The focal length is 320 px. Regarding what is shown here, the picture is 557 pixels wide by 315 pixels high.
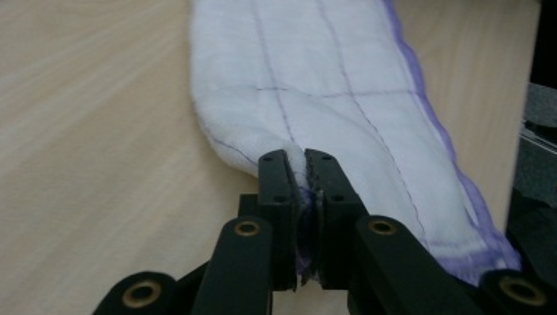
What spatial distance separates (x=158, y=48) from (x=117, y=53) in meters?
0.022

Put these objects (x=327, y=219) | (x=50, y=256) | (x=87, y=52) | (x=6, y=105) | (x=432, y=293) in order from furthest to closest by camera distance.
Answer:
(x=87, y=52) → (x=6, y=105) → (x=50, y=256) → (x=327, y=219) → (x=432, y=293)

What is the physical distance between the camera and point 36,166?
0.125m

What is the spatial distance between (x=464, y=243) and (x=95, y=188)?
14.8 centimetres

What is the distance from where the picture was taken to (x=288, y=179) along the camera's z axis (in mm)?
90

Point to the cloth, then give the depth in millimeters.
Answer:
[325,73], 174 millimeters

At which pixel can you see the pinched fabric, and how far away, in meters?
(299, 161), 0.109 meters

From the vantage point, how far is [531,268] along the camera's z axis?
24.0 centimetres

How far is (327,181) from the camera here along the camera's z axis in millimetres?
86

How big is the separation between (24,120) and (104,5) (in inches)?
3.55

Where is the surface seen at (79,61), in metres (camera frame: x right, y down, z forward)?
(-0.102, -0.049, 0.159)

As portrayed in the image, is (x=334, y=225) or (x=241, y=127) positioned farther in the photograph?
(x=241, y=127)

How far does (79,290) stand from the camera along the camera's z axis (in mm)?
106

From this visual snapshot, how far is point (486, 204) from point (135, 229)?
6.10 inches

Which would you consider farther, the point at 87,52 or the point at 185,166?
the point at 87,52

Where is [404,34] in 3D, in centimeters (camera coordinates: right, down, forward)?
(8.8, -8.6, 22.5)

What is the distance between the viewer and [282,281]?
3.08 inches

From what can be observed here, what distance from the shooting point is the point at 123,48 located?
16.9 centimetres

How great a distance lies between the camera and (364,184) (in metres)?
0.124
